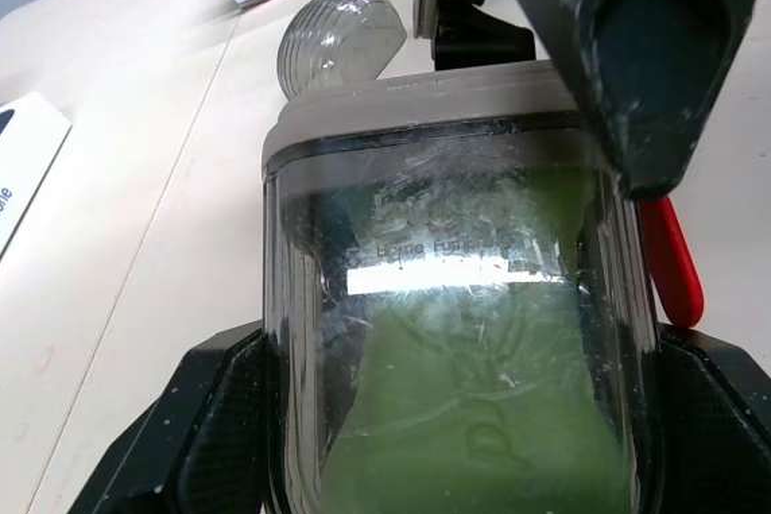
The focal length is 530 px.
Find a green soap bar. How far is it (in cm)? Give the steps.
Pixel: (477, 478)
Edges: (332, 447), (615, 437)
Size in pixels = √((615 − 332)² + (447 − 437)²) = 283 px
Physical size ≈ 3.9 cm
Distance from the camera = focal length × physical size ÷ size in pixels = 530 × 3.9 ÷ 283 = 7.3 cm
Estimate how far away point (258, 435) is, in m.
0.081
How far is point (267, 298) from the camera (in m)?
0.089
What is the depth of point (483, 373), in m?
0.075
